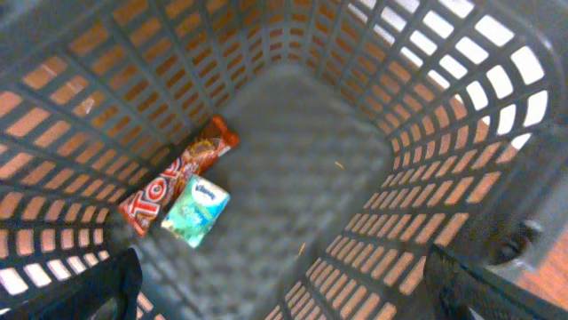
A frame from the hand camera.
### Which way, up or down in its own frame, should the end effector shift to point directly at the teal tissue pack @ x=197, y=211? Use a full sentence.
In gripper coordinates, pointing straight at the teal tissue pack @ x=197, y=211 requires the gripper to move down.

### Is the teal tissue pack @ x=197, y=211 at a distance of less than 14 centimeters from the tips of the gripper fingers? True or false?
false

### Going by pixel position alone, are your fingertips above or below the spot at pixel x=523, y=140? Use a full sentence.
The fingertips appear below the spot at pixel x=523, y=140 in the photo.

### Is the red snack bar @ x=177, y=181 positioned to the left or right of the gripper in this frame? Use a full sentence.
Relative to my fingers, the red snack bar @ x=177, y=181 is on my left.

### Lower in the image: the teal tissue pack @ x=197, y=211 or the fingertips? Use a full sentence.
The fingertips are lower in the image.

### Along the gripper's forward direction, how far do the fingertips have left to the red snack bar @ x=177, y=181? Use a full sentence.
Measured along the approach axis, the fingertips are short of the red snack bar @ x=177, y=181 by 24.8 centimeters.

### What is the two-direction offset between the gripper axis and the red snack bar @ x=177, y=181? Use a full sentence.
The alignment correction needed for the red snack bar @ x=177, y=181 in the gripper frame is 13.7 centimeters to the left and 11.4 centimeters down.

